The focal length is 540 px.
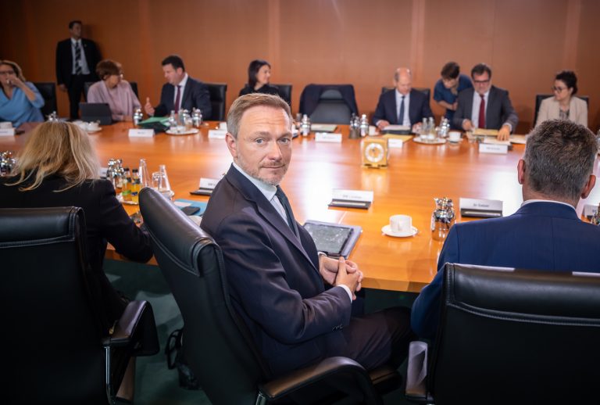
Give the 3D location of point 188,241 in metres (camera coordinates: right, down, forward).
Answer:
(-0.24, 0.08, 1.15)

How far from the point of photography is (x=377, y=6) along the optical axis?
7219 millimetres

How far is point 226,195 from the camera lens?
5.15 feet

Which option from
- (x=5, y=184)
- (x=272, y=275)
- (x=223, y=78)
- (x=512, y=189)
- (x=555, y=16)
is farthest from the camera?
(x=223, y=78)

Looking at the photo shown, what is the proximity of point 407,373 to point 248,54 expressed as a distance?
22.9 feet

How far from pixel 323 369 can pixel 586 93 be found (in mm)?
6886

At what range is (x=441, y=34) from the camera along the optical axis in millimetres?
7094

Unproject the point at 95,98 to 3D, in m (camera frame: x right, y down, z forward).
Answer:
(-2.10, -1.07, 5.53)

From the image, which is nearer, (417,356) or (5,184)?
(417,356)

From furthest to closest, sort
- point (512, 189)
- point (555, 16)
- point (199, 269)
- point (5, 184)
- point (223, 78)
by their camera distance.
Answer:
point (223, 78), point (555, 16), point (512, 189), point (5, 184), point (199, 269)

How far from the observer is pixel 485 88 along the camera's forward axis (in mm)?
5035

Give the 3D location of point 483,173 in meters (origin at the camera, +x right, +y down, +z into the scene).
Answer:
(1.11, -0.18, 3.26)

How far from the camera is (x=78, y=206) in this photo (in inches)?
75.0

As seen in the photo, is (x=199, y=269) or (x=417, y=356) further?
(x=417, y=356)

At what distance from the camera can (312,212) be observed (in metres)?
2.55

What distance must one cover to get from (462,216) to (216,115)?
3767 mm

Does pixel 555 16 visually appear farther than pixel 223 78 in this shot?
No

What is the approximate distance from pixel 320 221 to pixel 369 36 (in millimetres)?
5588

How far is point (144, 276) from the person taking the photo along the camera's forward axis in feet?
11.2

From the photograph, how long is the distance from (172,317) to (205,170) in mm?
921

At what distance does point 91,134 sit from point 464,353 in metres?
4.09

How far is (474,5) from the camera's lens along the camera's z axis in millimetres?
6879

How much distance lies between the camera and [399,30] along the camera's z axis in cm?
722
